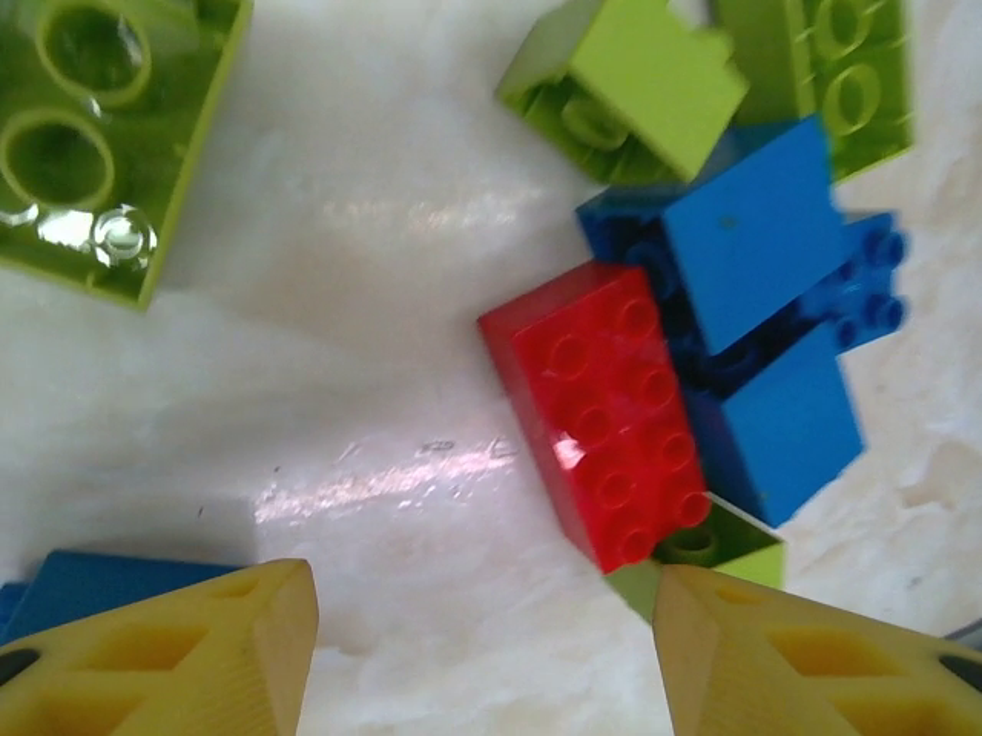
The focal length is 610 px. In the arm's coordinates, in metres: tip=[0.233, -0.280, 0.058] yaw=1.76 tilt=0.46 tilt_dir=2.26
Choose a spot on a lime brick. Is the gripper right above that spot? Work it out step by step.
Lime brick: pixel (635, 92)
Spot straight below the gripper: (403, 481)
Error right in the picture ~ 0.032 m
Error up in the picture ~ 0.077 m
Picture right, in the arm's axes = (cos(yaw), sin(yaw)) = (cos(1.76), sin(1.76)) = (-0.188, 0.982)
Picture up, in the arm's axes = (-sin(yaw), cos(yaw)) = (-0.982, -0.188)
Move = error right * picture right + error up * picture up = 0.032 * (-0.188, 0.982) + 0.077 * (-0.982, -0.188) = (-0.082, 0.017) m
New position = tip + move = (0.233, -0.280) + (-0.082, 0.017) = (0.151, -0.263) m
Length of the move = sqrt((-0.082)**2 + 0.017**2) = 0.084 m
Lined up (within 0.02 m)? 0.084 >= 0.02, so no
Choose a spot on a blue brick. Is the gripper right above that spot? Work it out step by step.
Blue brick: pixel (778, 436)
Spot straight below the gripper: (403, 481)
Error right in the picture ~ 0.074 m
Error up in the picture ~ 0.011 m
Picture right, in the arm's axes = (cos(yaw), sin(yaw)) = (cos(1.76), sin(1.76)) = (-0.188, 0.982)
Picture up, in the arm's axes = (-sin(yaw), cos(yaw)) = (-0.982, -0.188)
Move = error right * picture right + error up * picture up = 0.074 * (-0.188, 0.982) + 0.011 * (-0.982, -0.188) = (-0.025, 0.071) m
New position = tip + move = (0.233, -0.280) + (-0.025, 0.071) = (0.208, -0.209) m
Length of the move = sqrt((-0.025)**2 + 0.071**2) = 0.075 m
Lined up (within 0.02 m)? 0.075 >= 0.02, so no
